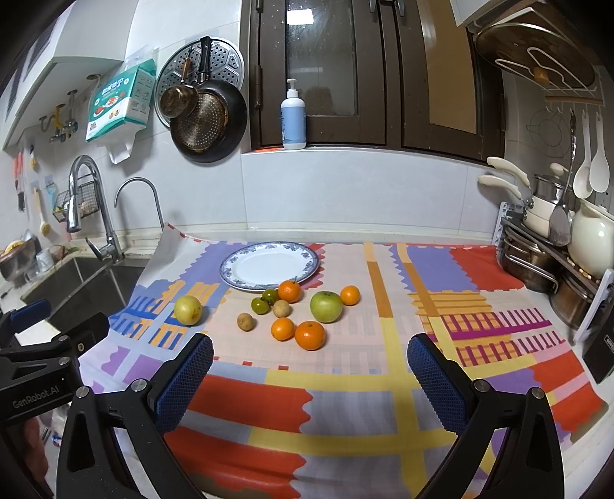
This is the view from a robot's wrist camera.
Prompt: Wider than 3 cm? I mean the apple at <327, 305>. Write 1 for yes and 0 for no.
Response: 1

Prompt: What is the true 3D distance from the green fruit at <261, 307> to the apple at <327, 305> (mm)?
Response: Approximately 109 mm.

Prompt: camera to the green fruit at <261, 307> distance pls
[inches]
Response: I'd estimate 14.7 in.

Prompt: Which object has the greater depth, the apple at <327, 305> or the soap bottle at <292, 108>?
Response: That's the soap bottle.

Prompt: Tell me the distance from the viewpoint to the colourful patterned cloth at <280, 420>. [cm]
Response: 21.7 cm.

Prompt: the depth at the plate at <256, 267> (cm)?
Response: 51.7 cm from the camera.

